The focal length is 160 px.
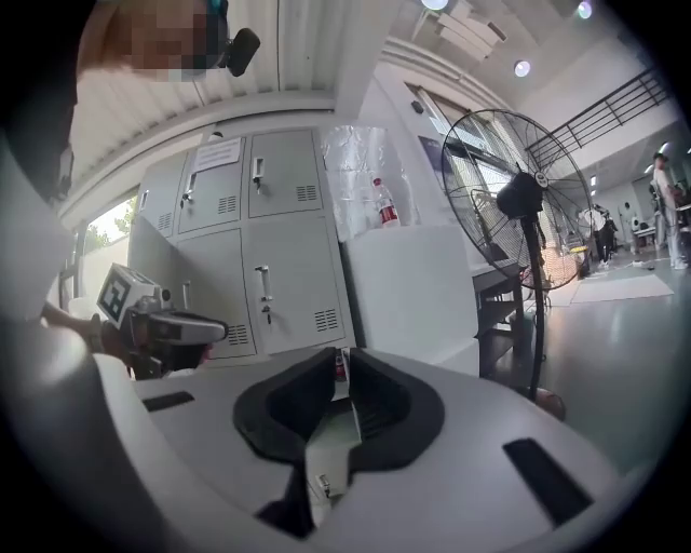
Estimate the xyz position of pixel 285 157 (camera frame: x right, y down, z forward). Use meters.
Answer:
(-0.239, -0.462, 0.552)

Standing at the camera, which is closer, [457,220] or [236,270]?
[236,270]

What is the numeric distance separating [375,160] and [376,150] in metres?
0.079

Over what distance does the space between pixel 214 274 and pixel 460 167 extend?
2706 millimetres

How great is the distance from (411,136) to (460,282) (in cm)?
157.8

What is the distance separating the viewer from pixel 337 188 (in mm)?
598

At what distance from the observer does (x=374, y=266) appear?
0.507m

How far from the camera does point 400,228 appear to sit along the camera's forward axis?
0.545 m

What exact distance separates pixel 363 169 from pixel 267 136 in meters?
0.461

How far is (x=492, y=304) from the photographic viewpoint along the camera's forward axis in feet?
3.572

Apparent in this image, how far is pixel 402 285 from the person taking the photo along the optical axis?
1.712 ft

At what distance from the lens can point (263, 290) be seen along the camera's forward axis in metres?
0.473

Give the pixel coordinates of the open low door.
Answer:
(330, 453)

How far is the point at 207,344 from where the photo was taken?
0.186 meters

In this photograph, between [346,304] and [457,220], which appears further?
[457,220]

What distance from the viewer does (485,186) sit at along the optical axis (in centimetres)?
180.1

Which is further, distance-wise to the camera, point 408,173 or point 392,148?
point 408,173

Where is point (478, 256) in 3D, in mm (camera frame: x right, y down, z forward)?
(1209, -144, 1228)
